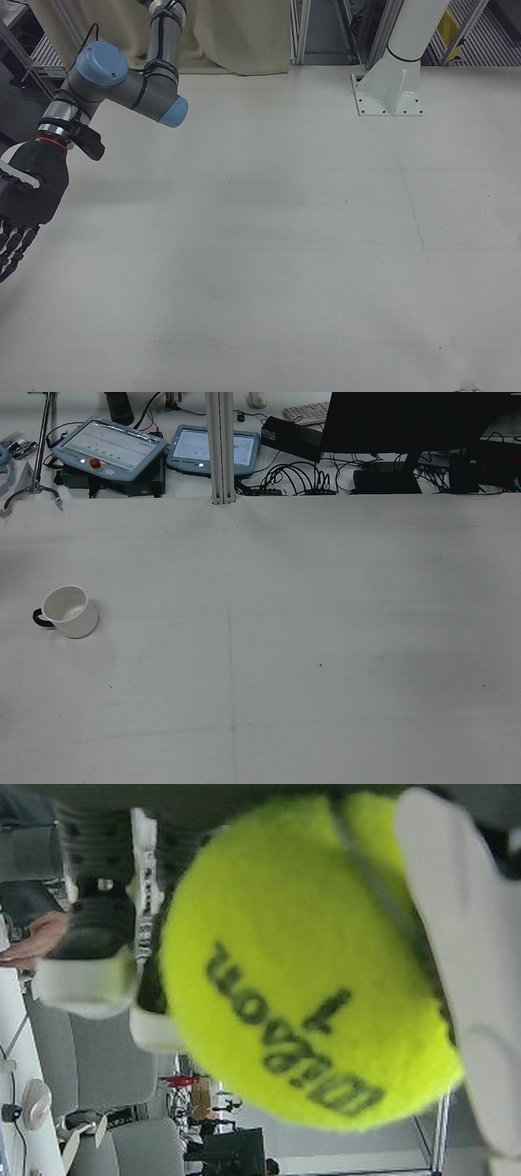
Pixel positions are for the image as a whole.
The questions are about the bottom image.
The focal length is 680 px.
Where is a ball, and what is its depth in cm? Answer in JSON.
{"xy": [308, 958], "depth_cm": 9.5}
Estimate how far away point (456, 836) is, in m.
0.075
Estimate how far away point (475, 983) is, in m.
0.080
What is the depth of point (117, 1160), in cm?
254.2
